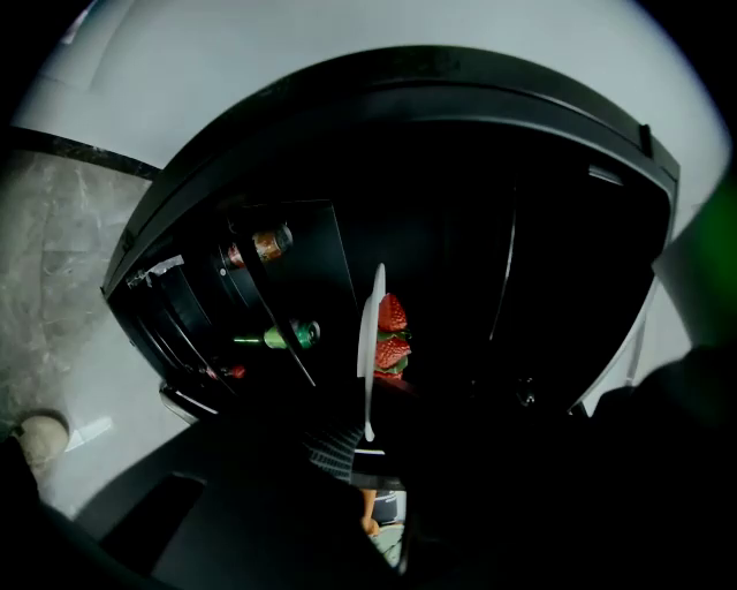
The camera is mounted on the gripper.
**Question:** camera to pixel (266,343) distance pls
[A] 191 millimeters [B] 350 millimeters
**Answer:** B

**Question:** depth of pixel (302,337)
[A] 556 millimeters [B] 109 millimeters [C] 188 millimeters [D] 323 millimeters
**Answer:** D

**Question:** How far is pixel (279,241) from where the picture was taken?
[A] 134 millimeters [B] 559 millimeters [C] 273 millimeters
**Answer:** C

**Question:** Is it the case that pixel (367,416) lies farther from the camera than pixel (276,250)?
[A] Yes [B] No
**Answer:** B

**Question:** I'm wondering how far pixel (302,337) is from pixel (389,385).
[A] 126 millimeters [B] 272 millimeters
**Answer:** B

